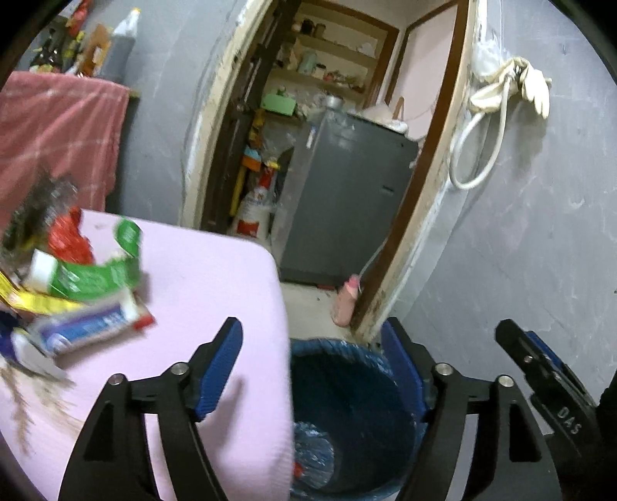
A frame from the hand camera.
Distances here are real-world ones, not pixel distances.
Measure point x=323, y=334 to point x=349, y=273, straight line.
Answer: around 38.9 cm
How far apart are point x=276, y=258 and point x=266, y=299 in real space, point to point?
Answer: around 96.8 cm
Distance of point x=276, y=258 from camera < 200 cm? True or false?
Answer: true
